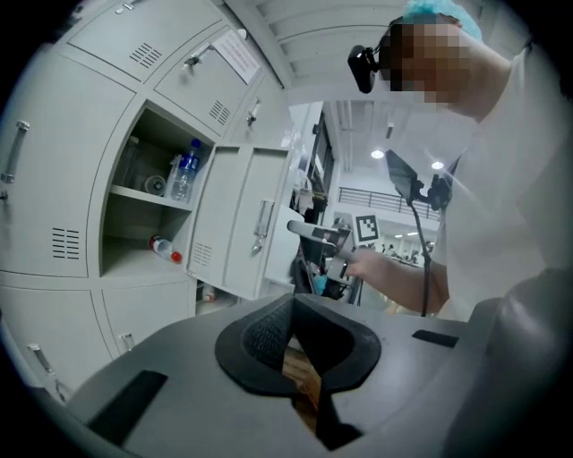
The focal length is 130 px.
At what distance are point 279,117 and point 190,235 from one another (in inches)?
28.21

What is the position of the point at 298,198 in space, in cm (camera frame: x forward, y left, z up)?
(149.8, -10.9, 34.1)

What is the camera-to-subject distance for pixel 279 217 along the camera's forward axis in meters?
0.687

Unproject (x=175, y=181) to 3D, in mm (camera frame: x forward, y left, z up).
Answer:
(384, 401, 168)

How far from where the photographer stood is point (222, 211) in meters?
0.374

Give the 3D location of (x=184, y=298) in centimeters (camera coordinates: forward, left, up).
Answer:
(34.5, 33.6, -22.7)

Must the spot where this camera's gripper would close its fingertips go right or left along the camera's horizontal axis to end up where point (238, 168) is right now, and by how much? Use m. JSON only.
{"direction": "left", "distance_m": 0.153}

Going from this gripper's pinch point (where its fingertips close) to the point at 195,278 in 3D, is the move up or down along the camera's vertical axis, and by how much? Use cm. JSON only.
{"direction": "down", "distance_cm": 12.0}

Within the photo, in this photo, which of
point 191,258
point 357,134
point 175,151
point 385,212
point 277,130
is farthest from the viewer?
point 385,212

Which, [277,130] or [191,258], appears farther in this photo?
[277,130]

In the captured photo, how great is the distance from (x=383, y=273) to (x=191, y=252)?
20.36 inches

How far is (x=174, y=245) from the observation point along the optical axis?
43.9 centimetres

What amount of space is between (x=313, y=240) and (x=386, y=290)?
0.216 metres

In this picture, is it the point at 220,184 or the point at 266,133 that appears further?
the point at 266,133

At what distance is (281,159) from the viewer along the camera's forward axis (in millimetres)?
349

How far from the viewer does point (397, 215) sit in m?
4.369

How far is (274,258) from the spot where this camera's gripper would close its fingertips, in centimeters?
60.2

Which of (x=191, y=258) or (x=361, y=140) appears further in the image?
(x=361, y=140)

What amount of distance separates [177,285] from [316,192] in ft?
5.322

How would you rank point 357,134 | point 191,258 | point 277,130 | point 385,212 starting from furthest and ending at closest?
point 385,212 → point 357,134 → point 277,130 → point 191,258

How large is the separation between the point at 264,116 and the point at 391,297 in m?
0.816

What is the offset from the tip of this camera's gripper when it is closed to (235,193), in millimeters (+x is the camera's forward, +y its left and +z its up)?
(251, 158, 152)

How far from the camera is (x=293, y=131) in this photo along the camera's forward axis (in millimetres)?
769

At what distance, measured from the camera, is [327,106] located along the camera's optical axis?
2829 mm

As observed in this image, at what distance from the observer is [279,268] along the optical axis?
76.2 cm

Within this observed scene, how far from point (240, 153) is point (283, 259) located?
60.3cm

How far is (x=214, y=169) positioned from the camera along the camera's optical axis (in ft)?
1.240
